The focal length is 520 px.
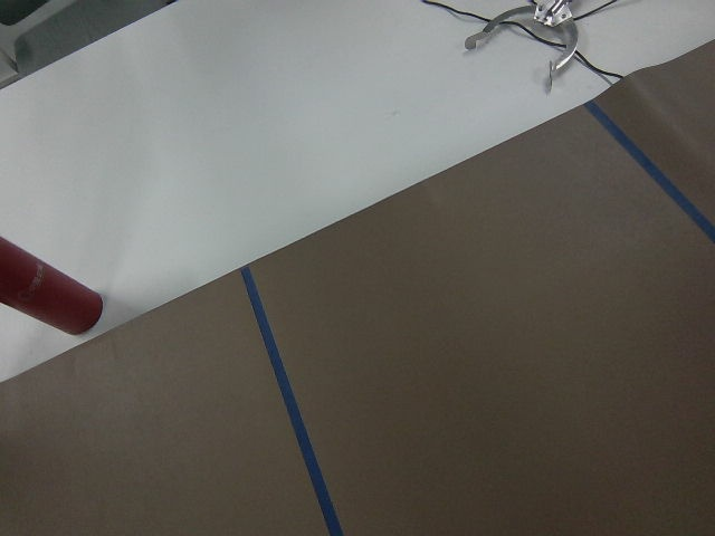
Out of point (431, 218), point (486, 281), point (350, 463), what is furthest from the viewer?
point (431, 218)

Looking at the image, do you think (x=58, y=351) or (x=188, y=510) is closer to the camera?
(x=188, y=510)

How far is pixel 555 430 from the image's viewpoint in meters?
0.413

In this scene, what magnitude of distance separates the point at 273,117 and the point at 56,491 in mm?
548

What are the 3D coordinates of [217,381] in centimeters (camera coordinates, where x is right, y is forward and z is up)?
(-13.4, 49.4, -10.5)

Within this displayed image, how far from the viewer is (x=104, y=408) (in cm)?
50.8

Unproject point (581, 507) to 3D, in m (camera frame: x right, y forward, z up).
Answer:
(0.167, 0.386, -0.176)

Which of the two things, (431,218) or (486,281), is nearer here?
(486,281)

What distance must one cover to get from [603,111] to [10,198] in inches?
33.75

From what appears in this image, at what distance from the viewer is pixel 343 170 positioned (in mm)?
701

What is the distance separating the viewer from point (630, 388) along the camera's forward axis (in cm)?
41.4

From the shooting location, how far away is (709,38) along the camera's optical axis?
0.664 m

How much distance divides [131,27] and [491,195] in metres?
0.813

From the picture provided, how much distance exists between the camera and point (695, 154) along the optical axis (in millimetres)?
487

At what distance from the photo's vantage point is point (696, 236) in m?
0.455

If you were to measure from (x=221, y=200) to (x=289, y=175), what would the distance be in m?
0.102

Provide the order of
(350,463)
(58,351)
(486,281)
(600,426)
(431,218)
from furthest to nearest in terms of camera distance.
(58,351), (431,218), (486,281), (350,463), (600,426)

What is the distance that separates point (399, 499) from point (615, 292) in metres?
0.253

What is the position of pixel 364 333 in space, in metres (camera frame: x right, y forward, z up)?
(0.006, 0.483, -0.058)

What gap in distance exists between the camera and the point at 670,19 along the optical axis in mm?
691

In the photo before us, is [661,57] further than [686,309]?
Yes

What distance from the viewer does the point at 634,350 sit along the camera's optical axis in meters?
0.426

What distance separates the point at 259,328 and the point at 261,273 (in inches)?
2.40
